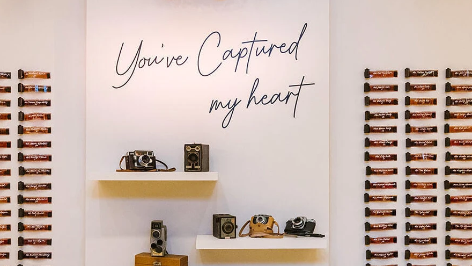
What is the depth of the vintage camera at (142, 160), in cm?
302.7
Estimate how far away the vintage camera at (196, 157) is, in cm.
301.8
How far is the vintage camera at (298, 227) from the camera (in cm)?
307.6
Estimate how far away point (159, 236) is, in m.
3.043
